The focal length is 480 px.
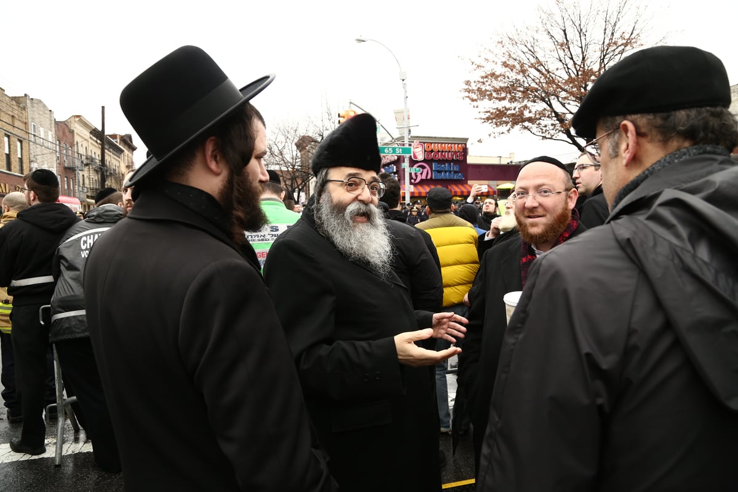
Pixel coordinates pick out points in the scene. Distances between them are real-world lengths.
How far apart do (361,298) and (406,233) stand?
1109mm

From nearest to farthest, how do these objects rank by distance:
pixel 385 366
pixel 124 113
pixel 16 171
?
pixel 124 113 → pixel 385 366 → pixel 16 171

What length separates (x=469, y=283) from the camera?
5457 millimetres

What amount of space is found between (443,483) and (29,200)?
5.21 meters

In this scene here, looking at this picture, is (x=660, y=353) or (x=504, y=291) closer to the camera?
(x=660, y=353)

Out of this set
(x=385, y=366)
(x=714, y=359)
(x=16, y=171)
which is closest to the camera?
(x=714, y=359)

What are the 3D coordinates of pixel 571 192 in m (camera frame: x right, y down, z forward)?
(1.28, -0.34, 3.05)

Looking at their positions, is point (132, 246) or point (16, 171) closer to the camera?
point (132, 246)

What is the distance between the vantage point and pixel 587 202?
414 cm

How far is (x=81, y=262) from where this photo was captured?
3.85 metres

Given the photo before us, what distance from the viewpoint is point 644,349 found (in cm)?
106

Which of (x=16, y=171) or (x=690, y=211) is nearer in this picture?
(x=690, y=211)

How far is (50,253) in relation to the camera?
15.2 ft

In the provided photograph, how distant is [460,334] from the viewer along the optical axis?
242 cm

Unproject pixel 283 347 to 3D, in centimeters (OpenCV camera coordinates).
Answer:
(-25, 30, 141)

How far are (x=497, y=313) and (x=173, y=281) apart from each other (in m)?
1.94

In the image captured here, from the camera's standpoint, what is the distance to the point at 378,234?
2.75 m

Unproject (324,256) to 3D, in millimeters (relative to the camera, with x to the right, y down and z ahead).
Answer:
(-231, 52, 2490)

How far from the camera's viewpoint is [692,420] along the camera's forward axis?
1.04 meters

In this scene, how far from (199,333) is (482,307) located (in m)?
2.14

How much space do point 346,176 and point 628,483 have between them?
206 centimetres

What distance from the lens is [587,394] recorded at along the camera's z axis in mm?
1084

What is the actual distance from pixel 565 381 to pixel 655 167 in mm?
634
